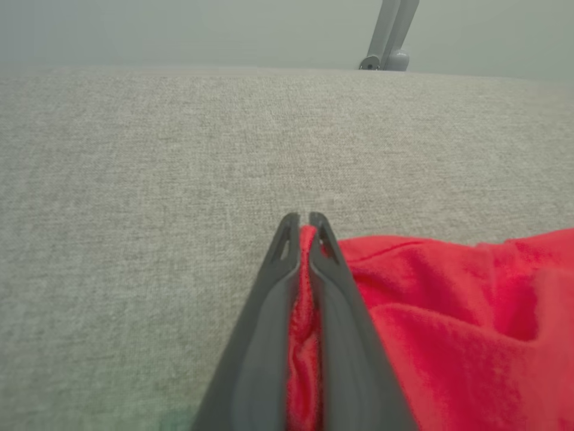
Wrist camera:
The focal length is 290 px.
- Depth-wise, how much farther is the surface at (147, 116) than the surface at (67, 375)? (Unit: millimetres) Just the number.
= 67
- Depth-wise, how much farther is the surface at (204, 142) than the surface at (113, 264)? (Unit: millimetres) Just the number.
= 39
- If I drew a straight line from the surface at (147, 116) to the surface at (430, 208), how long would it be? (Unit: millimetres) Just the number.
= 141
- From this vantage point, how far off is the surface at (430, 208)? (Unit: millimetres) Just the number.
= 123
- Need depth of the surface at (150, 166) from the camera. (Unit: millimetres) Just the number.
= 124
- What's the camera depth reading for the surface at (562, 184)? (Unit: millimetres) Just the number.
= 143
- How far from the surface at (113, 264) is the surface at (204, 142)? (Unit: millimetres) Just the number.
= 66
